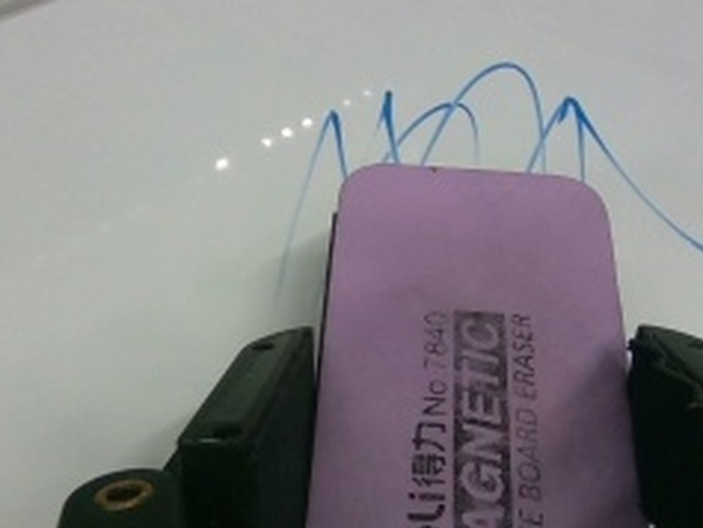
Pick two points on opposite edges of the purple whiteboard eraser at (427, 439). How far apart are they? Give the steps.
Real size ≈ 4.3 cm
Opposite edges: (315, 439), (630, 439)
Size in the image = 630 - 315 = 315 px
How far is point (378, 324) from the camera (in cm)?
9.4
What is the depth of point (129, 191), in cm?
15.0
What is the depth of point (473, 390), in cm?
9.0
